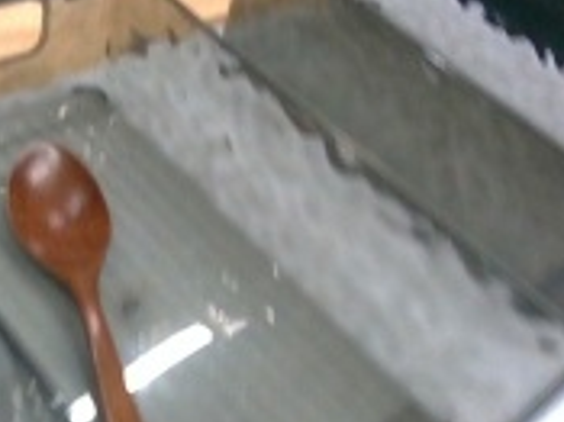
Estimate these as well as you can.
[request] How far is the wooden spoon near (x=88, y=330) from me, looking through this camera?
(A) 2.9 centimetres
(B) 5.9 centimetres
(C) 25.1 centimetres
(D) 12.2 centimetres
[reply] C
[request] How far is point (x=62, y=201) from me, looking through this camera?
(A) 45.6 centimetres
(B) 27.8 centimetres
(C) 122.8 centimetres
(D) 74.8 centimetres
[reply] B
[request] How far is point (x=53, y=114) from me, looking through this camera?
(A) 18.9 centimetres
(B) 10.5 centimetres
(C) 34.1 centimetres
[reply] C
[request] How far is point (x=375, y=420) from me, looking through this camera?
(A) 27.9 centimetres
(B) 57.7 centimetres
(C) 40.1 centimetres
[reply] A
[request] How far is point (x=72, y=288) from me, looking through this camera?
(A) 18.5 centimetres
(B) 26.0 centimetres
(C) 36.5 centimetres
[reply] B
[request] How far is point (x=388, y=133) from me, looking through this camera?
(A) 79.4 centimetres
(B) 36.7 centimetres
(C) 25.0 centimetres
(D) 54.0 centimetres
[reply] B
